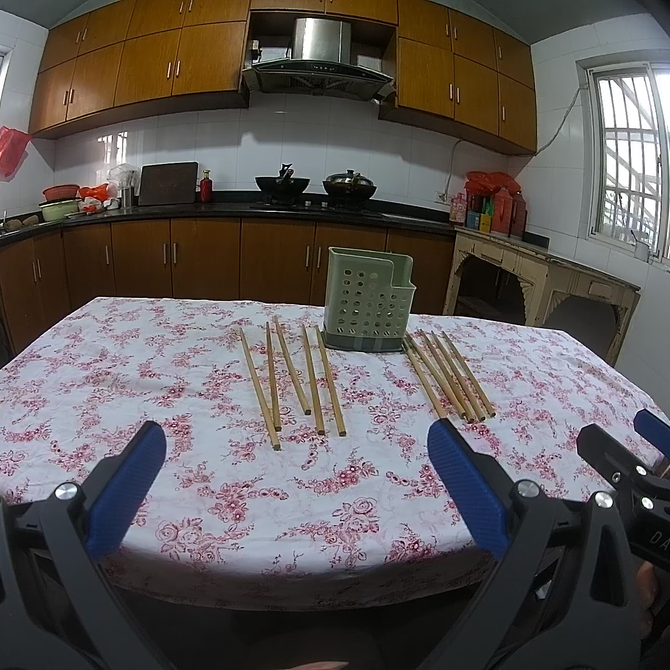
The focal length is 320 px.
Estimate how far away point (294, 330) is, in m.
0.530
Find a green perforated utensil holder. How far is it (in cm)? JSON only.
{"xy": [369, 289], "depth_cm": 43.8}
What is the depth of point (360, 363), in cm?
44.7
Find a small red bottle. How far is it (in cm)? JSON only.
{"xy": [206, 187], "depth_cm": 187.3}
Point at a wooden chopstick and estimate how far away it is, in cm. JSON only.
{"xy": [323, 354], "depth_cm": 45.3}
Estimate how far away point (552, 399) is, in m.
0.371
